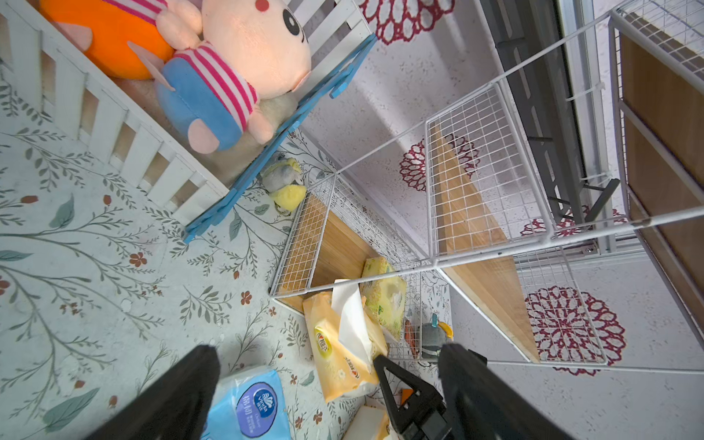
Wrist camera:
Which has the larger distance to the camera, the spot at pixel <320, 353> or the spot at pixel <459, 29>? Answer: the spot at pixel <459, 29>
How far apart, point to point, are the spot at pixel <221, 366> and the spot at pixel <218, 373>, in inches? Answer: 9.2 in
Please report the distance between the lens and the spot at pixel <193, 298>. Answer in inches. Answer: 11.0 in
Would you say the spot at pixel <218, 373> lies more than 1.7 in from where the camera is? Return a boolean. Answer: true
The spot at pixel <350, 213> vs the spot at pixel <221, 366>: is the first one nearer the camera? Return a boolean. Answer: false
